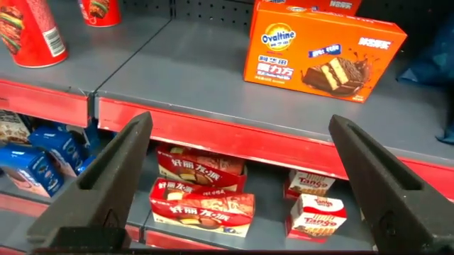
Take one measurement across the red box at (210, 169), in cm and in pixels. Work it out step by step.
Physical span ≈ 23.7 cm
Edges: (158, 159), (245, 176)
Apparent span = √((245 − 158)² + (176 − 159)²) = 89 px
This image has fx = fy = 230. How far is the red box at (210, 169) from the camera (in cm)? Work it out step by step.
Distance from the camera = focal length × physical span ÷ apparent span = 230 × 23.7 ÷ 89 = 61.2 cm
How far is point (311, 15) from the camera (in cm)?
26.7
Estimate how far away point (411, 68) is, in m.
0.384
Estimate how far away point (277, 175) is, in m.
0.713
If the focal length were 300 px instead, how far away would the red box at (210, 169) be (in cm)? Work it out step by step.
Distance from the camera = focal length × physical span ÷ apparent span = 300 × 23.7 ÷ 89 = 79.9 cm
